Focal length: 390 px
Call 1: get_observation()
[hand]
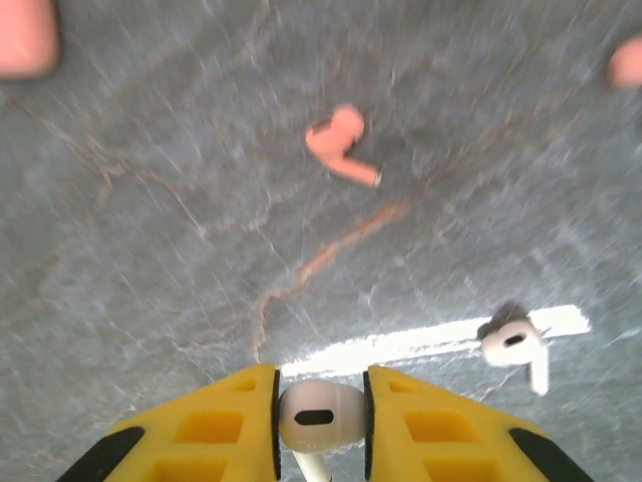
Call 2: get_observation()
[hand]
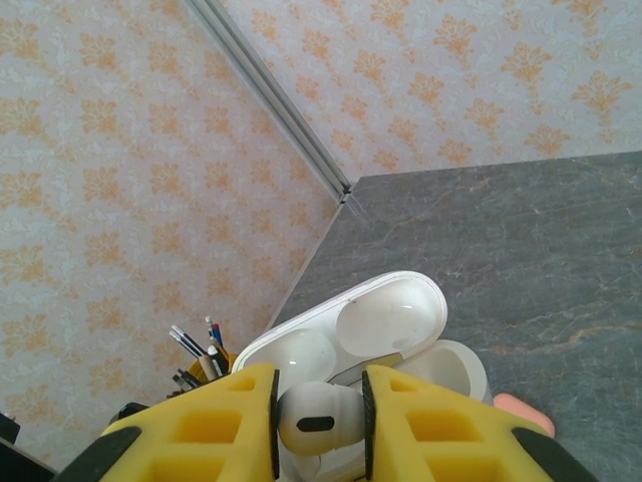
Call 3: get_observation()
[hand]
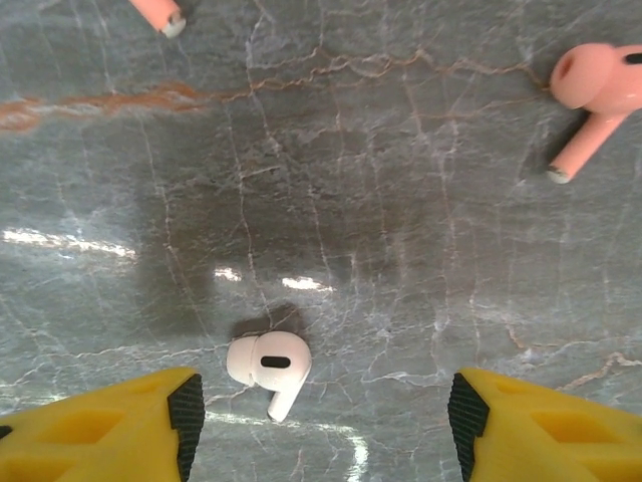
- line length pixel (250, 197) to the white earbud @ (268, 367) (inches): 1.7
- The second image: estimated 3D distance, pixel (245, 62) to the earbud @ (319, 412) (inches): 28.3
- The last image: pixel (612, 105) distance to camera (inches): 3.4
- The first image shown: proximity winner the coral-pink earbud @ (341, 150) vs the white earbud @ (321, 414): white earbud
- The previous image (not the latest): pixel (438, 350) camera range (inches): 3.9
